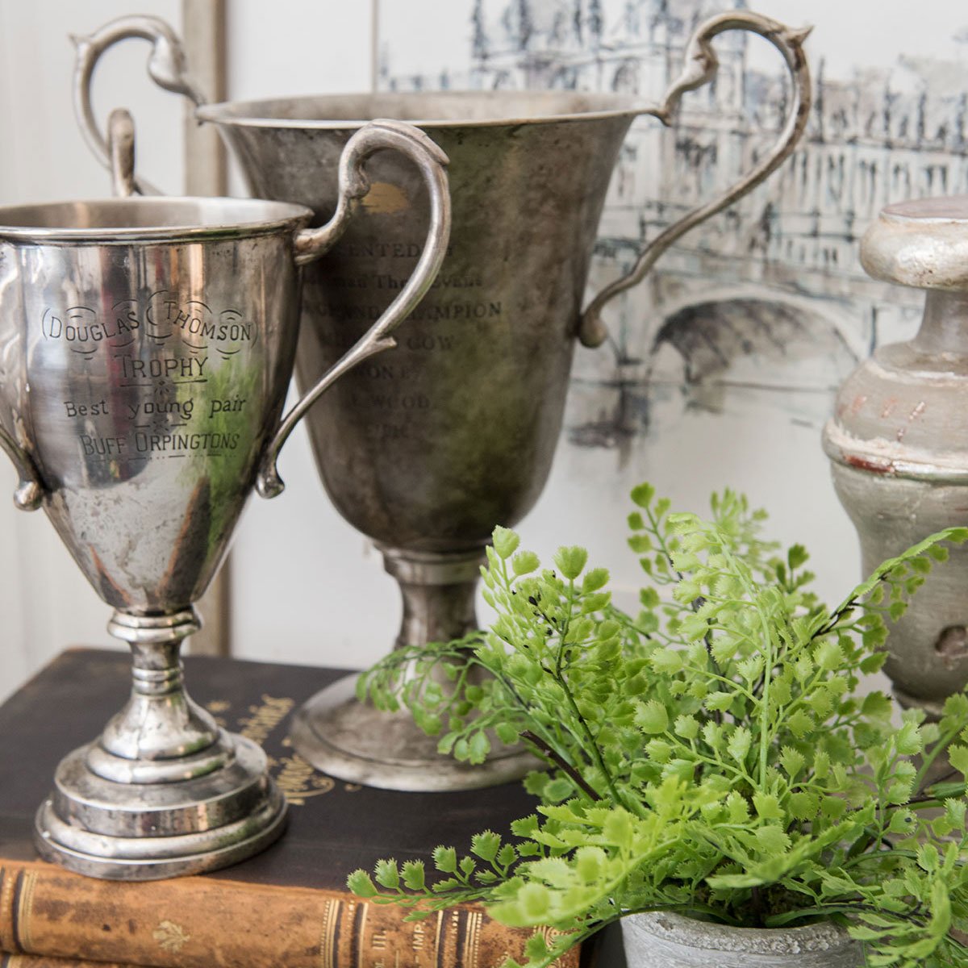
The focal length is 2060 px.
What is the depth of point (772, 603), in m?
0.520
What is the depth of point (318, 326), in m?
0.643
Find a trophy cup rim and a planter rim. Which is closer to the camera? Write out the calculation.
Trophy cup rim: at (423, 110), depth ≈ 69.5 cm
Planter rim: at (740, 934), depth ≈ 51.1 cm
Compare the depths: 51.1 < 69.5
Answer: planter rim
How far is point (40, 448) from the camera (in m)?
0.585
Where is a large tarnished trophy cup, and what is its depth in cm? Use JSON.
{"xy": [459, 343], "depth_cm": 62.9}
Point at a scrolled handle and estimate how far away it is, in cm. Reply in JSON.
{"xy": [337, 227], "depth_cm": 59.1}
